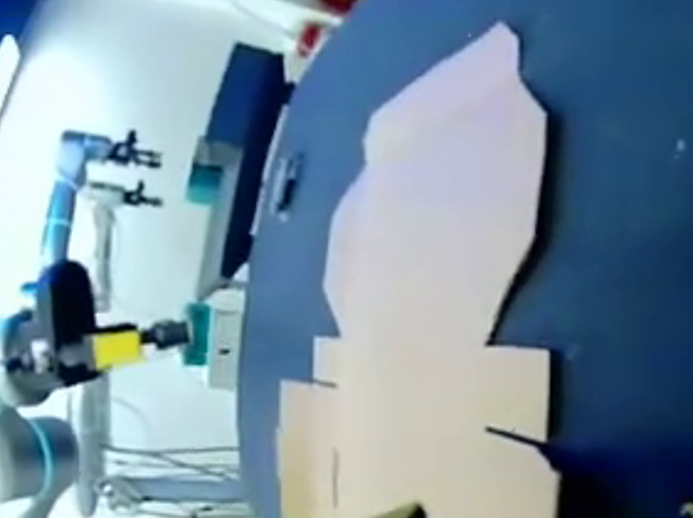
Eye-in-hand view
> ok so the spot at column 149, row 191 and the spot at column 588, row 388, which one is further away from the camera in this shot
The spot at column 149, row 191
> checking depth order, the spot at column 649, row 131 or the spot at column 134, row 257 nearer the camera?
The spot at column 649, row 131
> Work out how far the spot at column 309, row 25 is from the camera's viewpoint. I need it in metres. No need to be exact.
3.6 m
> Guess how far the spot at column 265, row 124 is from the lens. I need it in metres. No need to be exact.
1.5 m
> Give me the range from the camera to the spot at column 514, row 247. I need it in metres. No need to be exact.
0.2 m
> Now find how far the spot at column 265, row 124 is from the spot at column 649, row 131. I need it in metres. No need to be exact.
1.4 m
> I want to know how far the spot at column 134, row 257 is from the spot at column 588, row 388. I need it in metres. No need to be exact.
3.3 m
